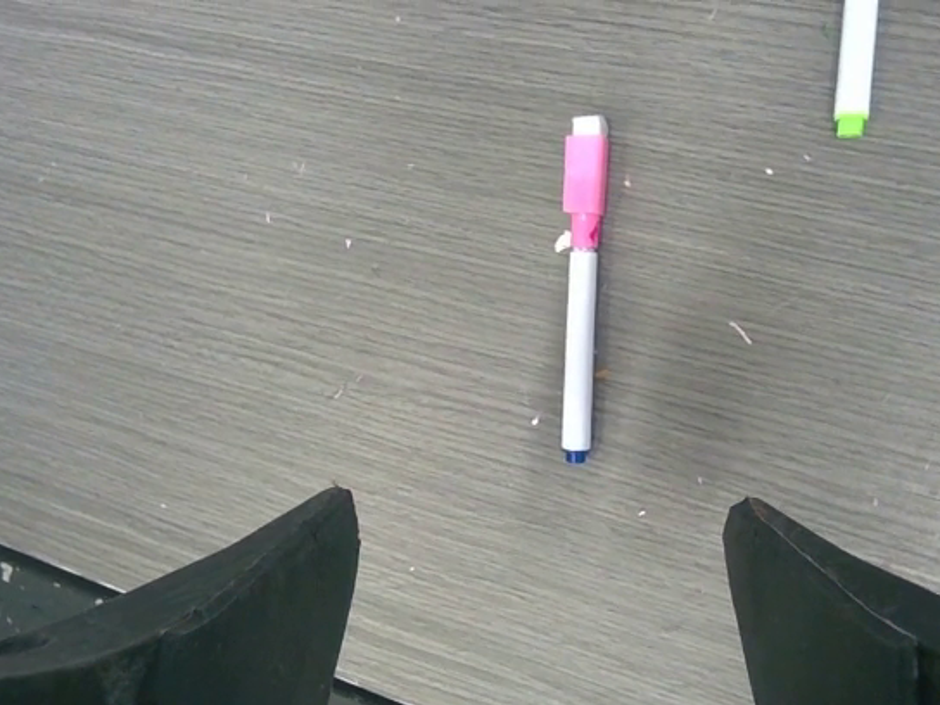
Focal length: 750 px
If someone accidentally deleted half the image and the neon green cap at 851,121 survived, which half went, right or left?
left
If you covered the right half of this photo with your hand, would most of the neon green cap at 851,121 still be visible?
no
